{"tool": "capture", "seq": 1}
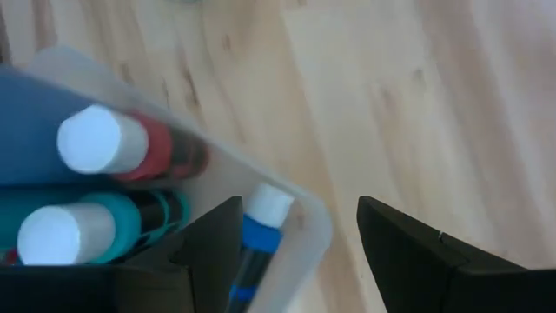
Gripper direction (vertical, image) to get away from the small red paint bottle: down.
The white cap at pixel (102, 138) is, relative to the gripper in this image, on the left.
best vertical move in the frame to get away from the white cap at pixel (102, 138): down
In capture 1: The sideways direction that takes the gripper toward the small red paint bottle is left.
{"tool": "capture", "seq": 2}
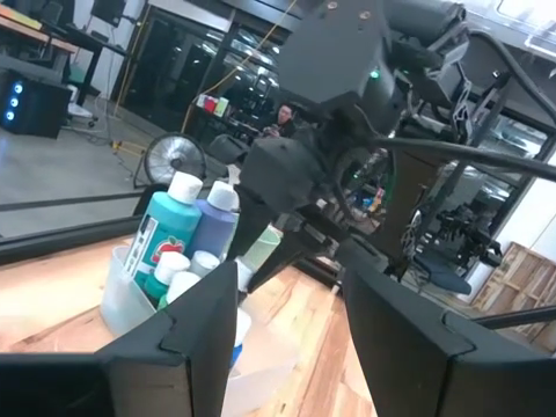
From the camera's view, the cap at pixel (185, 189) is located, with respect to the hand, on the left.
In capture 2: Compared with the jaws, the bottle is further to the left in the image.
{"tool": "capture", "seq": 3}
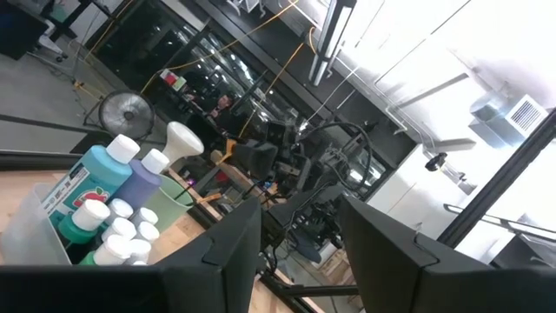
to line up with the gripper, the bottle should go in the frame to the right.
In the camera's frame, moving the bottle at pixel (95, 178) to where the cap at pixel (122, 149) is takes 2.0 cm right, 3.1 cm up and 1.5 cm forward.
